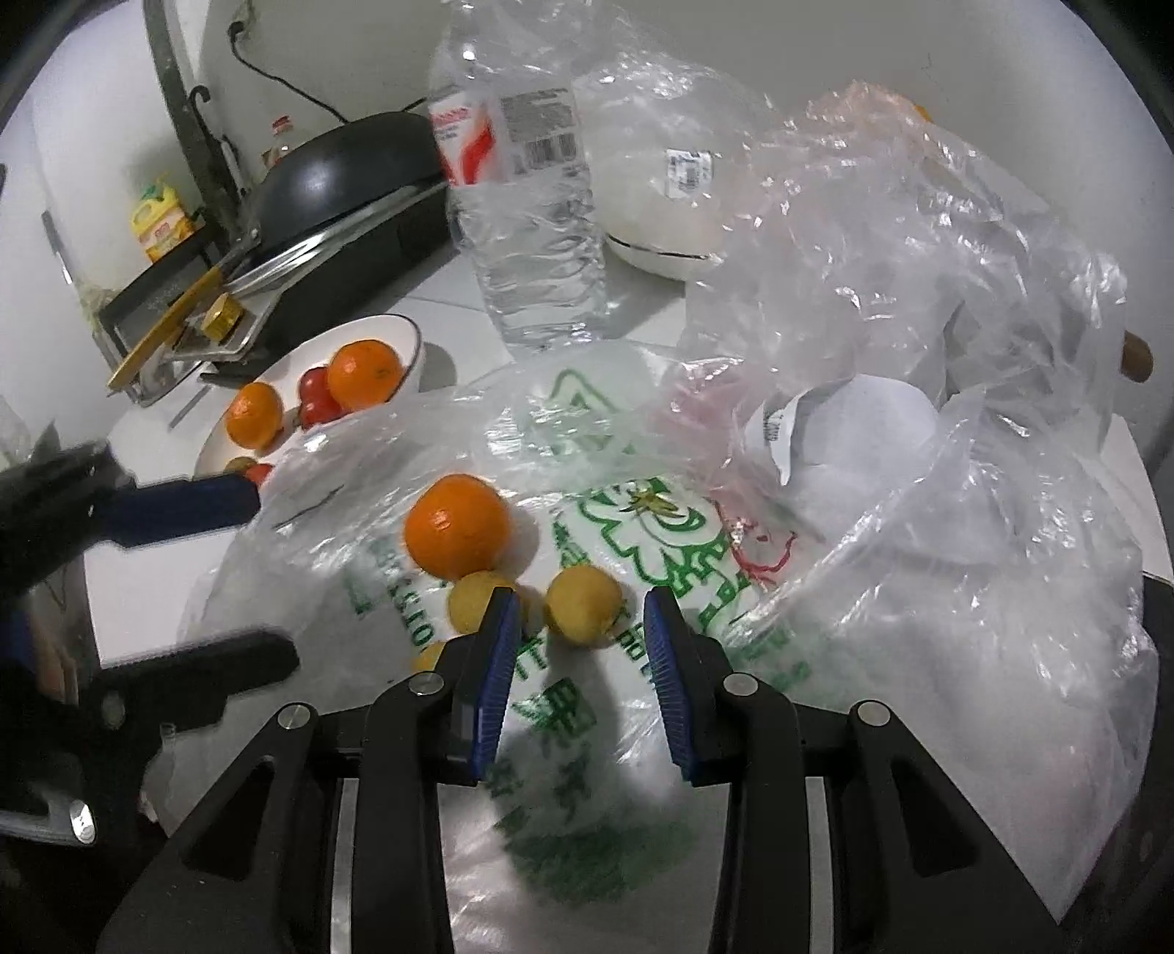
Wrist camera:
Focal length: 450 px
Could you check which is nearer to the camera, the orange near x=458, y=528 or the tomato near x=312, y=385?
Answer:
The orange
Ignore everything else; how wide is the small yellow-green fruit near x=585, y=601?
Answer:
0.023 m
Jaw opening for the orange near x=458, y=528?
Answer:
0.035 m
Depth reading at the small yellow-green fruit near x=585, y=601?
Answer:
0.131 m
